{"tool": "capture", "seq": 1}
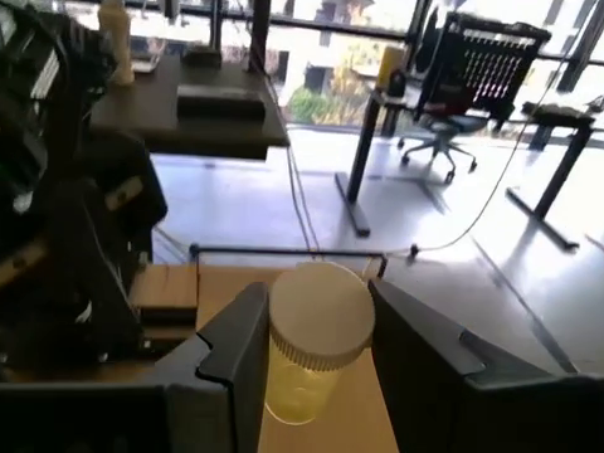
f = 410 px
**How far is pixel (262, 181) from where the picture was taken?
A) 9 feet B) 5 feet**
A

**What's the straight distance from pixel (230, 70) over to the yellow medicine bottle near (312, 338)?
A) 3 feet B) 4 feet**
B

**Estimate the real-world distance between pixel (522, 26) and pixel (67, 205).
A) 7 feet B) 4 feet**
A

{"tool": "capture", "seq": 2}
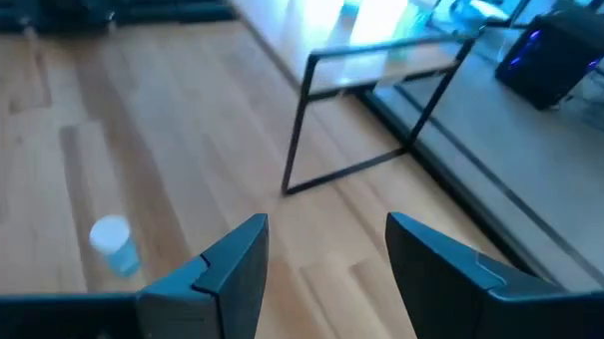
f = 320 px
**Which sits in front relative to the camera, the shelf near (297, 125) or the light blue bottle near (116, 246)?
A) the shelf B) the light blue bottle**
B

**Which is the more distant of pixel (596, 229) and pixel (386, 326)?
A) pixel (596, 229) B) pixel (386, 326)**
A

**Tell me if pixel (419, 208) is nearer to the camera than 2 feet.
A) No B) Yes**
B

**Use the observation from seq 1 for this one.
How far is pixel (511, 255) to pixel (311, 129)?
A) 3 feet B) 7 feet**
B

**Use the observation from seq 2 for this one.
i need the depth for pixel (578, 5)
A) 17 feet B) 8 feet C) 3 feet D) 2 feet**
B

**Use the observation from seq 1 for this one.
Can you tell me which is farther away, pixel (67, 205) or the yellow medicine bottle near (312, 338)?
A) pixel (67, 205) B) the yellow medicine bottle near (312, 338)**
A

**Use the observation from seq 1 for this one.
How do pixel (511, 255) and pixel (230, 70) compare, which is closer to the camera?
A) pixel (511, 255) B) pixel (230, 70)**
B

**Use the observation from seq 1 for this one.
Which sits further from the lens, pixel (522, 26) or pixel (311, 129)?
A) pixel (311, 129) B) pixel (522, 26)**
A

